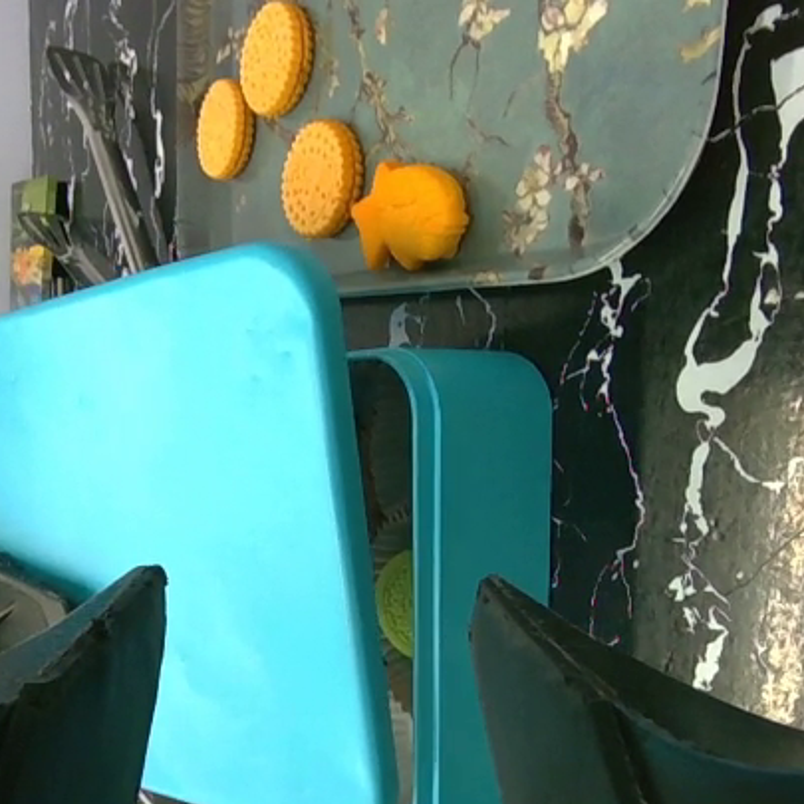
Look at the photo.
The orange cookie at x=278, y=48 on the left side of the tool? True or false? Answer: True.
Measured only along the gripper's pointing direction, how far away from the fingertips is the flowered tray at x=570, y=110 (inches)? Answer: About 6.3 inches.
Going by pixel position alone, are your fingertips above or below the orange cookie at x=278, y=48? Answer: In the photo, the fingertips are below the orange cookie at x=278, y=48.
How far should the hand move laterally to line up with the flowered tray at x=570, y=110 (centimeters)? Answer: 8.0 centimeters to the right, roughly.
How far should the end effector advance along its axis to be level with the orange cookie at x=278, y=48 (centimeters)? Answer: Approximately 28.5 centimeters.
